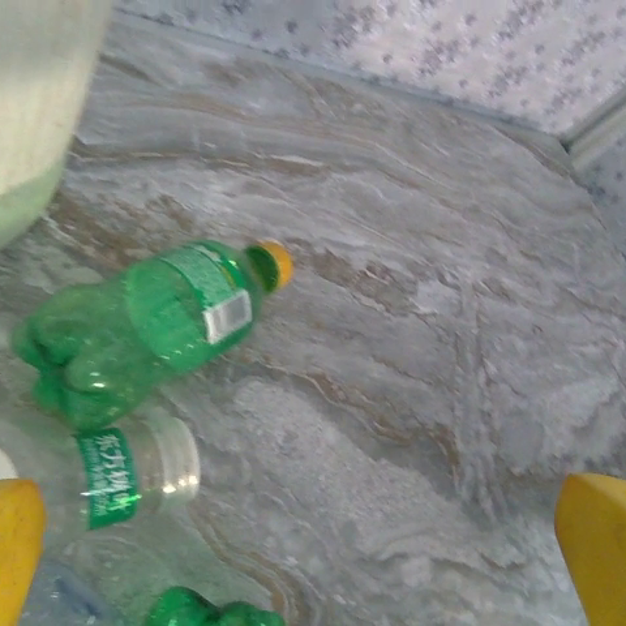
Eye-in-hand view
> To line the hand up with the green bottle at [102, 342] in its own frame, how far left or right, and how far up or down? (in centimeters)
left 7.9 centimeters and down 2.9 centimeters
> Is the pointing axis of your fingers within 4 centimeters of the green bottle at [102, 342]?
no
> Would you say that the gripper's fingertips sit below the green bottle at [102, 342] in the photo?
yes
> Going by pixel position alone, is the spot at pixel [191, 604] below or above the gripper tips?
below
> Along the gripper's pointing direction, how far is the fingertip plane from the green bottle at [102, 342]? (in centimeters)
approximately 11.5 centimeters
